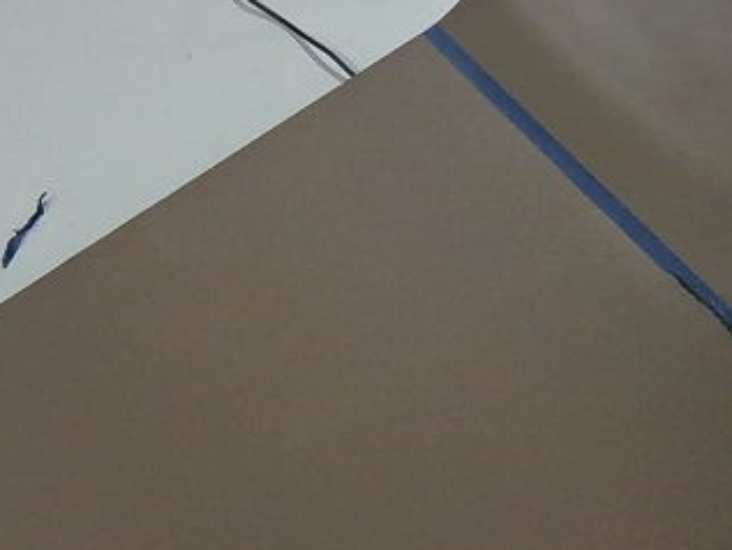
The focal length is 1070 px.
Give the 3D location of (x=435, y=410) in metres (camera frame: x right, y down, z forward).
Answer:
(0.032, 0.063, 0.499)

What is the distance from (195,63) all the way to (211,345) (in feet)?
0.951

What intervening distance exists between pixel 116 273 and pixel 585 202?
0.243 meters

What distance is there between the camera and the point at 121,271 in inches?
21.99

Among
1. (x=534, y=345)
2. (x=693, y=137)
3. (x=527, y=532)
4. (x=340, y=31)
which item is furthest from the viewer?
(x=340, y=31)

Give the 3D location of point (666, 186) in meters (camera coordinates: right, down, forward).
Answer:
(0.151, -0.045, 0.535)

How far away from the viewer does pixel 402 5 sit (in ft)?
2.466

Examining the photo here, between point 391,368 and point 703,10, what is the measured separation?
0.266 meters

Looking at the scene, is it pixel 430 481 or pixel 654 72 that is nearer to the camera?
pixel 430 481

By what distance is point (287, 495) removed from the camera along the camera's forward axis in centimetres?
49.0

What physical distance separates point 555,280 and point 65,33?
1.451ft

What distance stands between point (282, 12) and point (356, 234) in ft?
0.908

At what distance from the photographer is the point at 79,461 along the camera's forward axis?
0.513 meters

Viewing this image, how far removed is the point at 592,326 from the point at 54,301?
27.1cm

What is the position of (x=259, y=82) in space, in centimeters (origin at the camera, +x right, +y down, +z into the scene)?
(-7.3, -13.2, 73.7)

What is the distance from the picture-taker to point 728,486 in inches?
18.20

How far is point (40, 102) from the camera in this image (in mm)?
755

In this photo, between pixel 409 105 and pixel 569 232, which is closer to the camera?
pixel 569 232

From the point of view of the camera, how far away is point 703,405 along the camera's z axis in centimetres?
48.1

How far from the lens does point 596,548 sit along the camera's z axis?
0.459 metres

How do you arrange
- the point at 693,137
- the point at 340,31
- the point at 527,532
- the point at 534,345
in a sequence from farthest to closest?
the point at 340,31
the point at 693,137
the point at 534,345
the point at 527,532

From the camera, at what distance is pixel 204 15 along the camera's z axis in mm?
772

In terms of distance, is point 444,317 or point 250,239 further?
point 250,239
